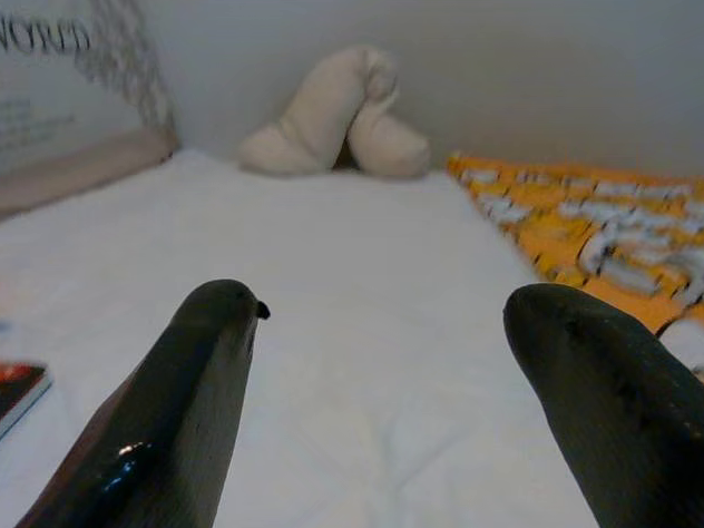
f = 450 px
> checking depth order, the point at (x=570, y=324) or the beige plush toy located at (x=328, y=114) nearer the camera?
the point at (x=570, y=324)
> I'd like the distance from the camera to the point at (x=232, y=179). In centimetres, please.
97.6 centimetres
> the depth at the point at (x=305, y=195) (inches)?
35.1 inches
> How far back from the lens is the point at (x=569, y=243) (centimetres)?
68.7 centimetres
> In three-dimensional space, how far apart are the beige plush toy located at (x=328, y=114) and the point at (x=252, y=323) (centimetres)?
99.2 centimetres
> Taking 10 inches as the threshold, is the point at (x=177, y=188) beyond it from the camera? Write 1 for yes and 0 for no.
1
